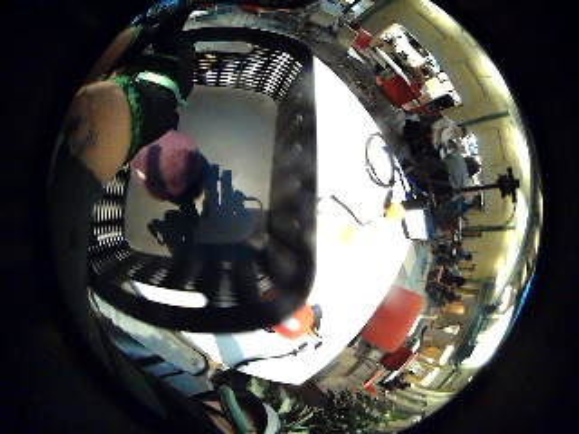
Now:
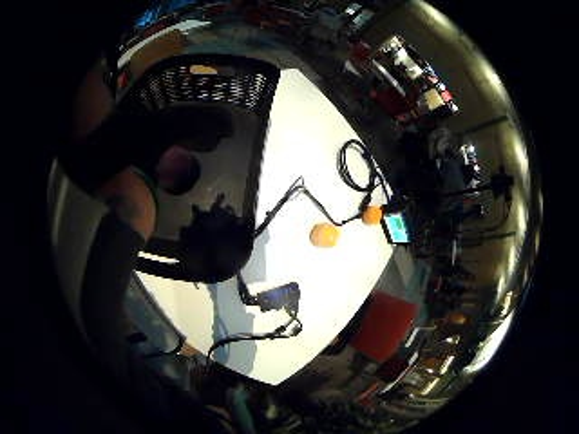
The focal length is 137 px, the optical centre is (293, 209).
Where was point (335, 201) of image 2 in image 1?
[364, 202]
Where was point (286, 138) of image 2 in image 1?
hidden
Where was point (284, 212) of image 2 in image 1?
hidden
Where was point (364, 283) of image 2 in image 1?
[385, 281]
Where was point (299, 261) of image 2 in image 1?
[330, 268]
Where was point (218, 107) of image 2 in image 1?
[226, 91]
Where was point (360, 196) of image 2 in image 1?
[384, 193]
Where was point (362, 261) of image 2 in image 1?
[384, 260]
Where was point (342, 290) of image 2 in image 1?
[367, 290]
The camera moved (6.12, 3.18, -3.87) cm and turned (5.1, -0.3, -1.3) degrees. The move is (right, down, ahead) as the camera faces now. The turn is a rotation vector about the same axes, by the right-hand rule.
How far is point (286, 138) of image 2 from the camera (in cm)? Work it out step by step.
Match in image 1: hidden, so can't triangulate
Depth ≈ 32.3 cm
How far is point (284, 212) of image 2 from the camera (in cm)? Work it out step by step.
Match in image 1: hidden, so can't triangulate
Depth ≈ 29.8 cm
